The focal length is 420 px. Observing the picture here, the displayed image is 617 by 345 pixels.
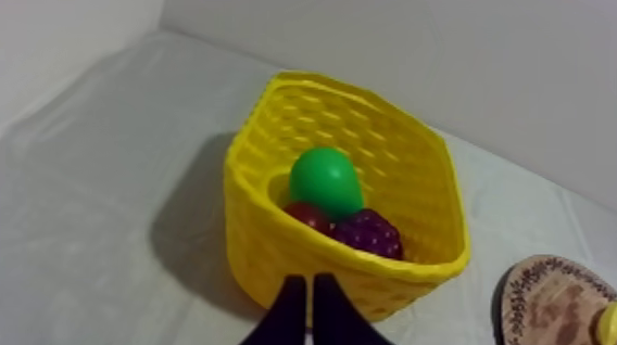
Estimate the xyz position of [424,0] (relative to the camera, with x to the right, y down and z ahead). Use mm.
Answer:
(181, -270, 600)

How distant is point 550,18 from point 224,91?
0.531 metres

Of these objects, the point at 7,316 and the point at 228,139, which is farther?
the point at 228,139

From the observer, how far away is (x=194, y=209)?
1.272 feet

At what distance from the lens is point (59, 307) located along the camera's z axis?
0.872ft

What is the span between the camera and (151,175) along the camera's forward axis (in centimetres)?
40.7

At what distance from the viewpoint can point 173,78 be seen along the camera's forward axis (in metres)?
0.574

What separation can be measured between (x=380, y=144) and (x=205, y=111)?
228 mm

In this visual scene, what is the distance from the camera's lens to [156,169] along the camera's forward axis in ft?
1.363

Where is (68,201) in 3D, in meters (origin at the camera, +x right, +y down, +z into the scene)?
(-0.224, 0.025, 0.348)

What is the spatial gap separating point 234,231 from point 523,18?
1.871 feet

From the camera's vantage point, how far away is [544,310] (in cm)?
42.1

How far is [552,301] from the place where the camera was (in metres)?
0.439

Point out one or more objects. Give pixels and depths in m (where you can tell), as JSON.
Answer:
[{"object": "green pear", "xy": [324, 178], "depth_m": 0.394}, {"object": "small red fruit", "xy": [306, 215]}, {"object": "basket", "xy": [294, 240], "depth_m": 0.258}]

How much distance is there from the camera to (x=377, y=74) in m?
0.682

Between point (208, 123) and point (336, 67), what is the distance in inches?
10.90

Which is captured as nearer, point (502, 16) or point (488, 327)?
point (488, 327)
